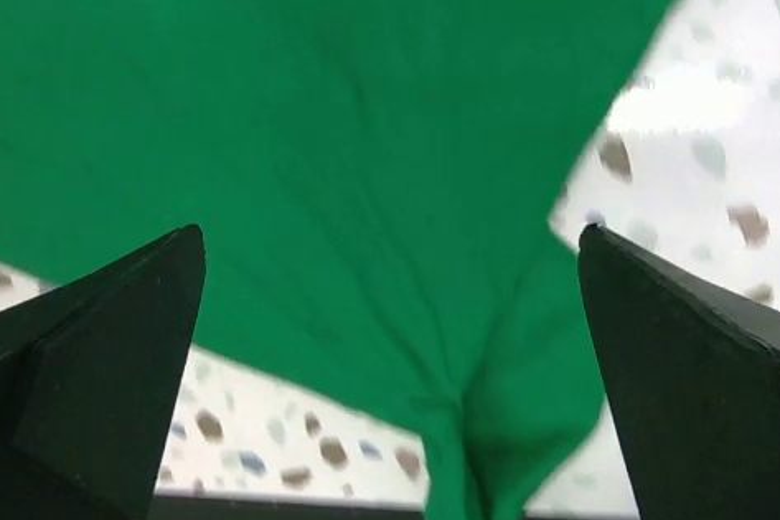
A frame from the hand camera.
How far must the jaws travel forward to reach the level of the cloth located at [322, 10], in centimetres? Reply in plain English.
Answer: The gripper's remaining advance to be level with the cloth located at [322, 10] is 13.5 centimetres.
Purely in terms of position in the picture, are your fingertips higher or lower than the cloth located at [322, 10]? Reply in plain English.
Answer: The fingertips are lower in the picture.
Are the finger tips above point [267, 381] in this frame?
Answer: Yes.
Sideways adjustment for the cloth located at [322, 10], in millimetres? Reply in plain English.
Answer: The left-right offset of the cloth located at [322, 10] with respect to the end effector is 29 millimetres to the left.
